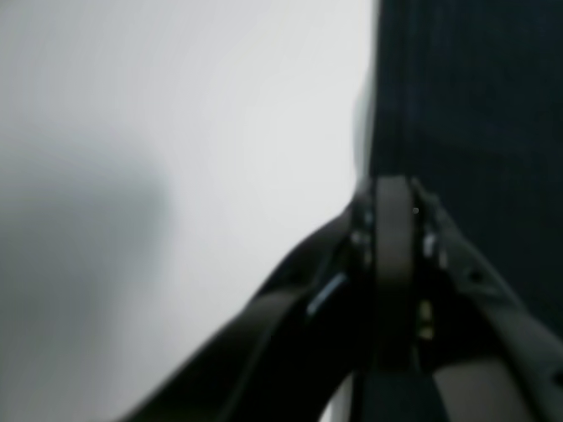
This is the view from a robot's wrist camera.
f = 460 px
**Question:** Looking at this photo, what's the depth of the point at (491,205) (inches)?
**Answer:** The camera is 8 in from the point at (491,205).

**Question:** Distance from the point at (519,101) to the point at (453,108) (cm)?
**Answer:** 3 cm

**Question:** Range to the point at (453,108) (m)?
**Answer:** About 0.22 m.

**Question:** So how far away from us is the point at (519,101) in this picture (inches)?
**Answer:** The camera is 8 in from the point at (519,101).

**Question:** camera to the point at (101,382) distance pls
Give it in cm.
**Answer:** Its depth is about 24 cm.

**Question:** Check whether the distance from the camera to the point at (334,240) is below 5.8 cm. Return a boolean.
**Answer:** False

